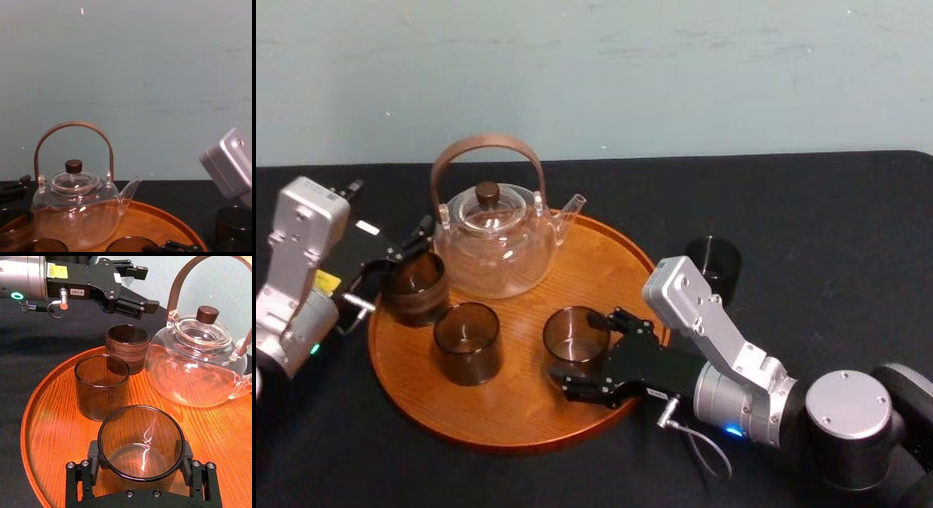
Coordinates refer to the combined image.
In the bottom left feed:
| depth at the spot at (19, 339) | 42 cm. |
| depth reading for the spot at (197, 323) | 28 cm. |
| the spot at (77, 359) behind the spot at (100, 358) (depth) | 7 cm. |
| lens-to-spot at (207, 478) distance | 14 cm. |
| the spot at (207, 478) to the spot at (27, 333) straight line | 44 cm. |
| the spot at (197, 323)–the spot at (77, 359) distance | 20 cm. |
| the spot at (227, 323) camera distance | 47 cm. |
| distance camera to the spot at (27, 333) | 44 cm. |
